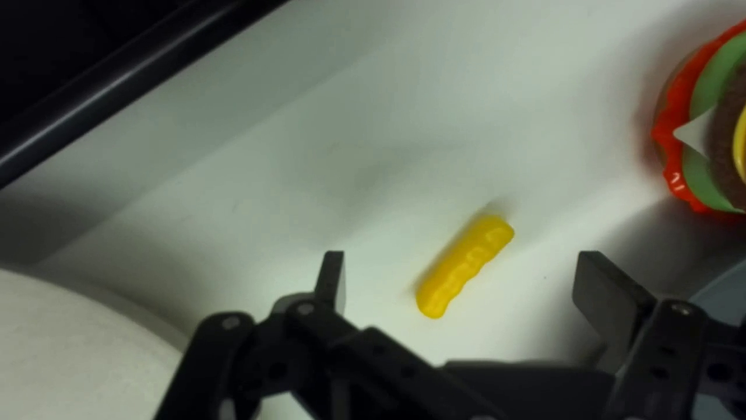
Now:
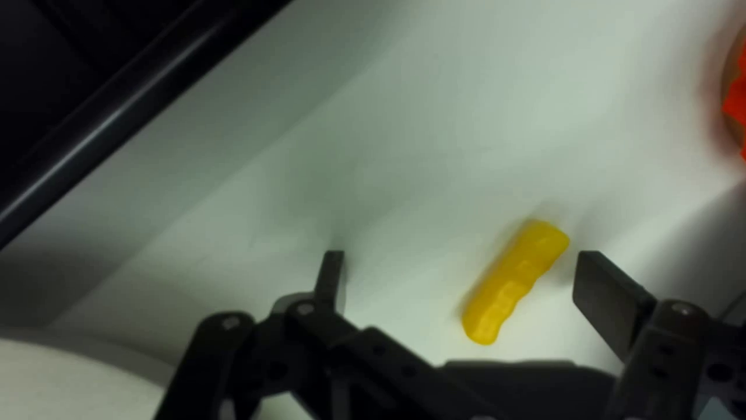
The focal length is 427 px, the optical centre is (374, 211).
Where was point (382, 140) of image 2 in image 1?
[360, 129]
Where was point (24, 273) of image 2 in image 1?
[17, 215]
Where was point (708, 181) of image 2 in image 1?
[636, 195]
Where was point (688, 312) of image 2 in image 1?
on the gripper
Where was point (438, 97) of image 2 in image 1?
[413, 96]
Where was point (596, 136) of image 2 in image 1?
[545, 145]
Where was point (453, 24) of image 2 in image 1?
[432, 34]
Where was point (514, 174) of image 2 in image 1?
[472, 171]
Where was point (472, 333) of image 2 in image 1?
[423, 308]
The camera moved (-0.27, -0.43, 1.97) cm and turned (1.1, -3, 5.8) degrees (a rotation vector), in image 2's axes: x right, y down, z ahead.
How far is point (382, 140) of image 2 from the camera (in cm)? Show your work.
In image 1: (360, 129)
Lens distortion: small
With the camera's turn undone = (360, 129) rotated by (-1.1, 3, -5.8) degrees = (375, 138)
Disparity in x = 375 − 382 = -7 px, too small to triangulate
Depth by eye ≈ 15.1 cm
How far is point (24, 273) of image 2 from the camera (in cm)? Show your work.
In image 1: (17, 215)
Lens distortion: small
With the camera's turn undone = (17, 215) rotated by (-1.1, 3, -5.8) degrees = (56, 256)
Disparity in x = 56 − 24 = 32 px
Pixels from centre = 56 − 374 = -318 px
Depth = (focal length × move right − pixels from centre × move ahead) ÷ disparity = (427 × (-0.27) − (-318) × 1.97) ÷ 32 = (-115.29 − (-626.46)) ÷ 32 = 511.17 ÷ 32 = 16.0 cm
